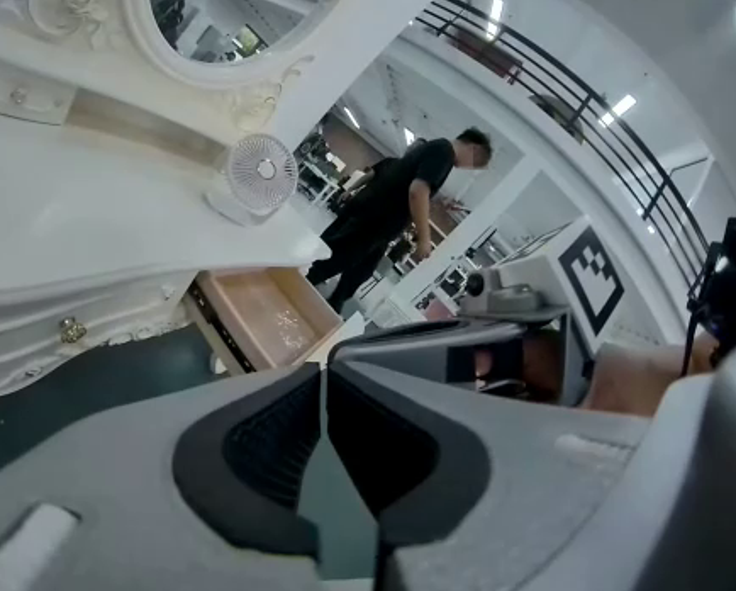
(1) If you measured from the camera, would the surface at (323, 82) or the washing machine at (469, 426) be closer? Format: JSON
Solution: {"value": null}
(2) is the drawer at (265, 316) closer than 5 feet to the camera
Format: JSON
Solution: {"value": true}
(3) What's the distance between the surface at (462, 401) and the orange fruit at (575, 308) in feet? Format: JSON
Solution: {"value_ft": null}
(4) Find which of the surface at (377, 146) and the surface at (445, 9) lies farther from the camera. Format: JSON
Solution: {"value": "surface at (377, 146)"}
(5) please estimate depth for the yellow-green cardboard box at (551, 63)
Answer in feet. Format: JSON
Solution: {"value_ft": null}
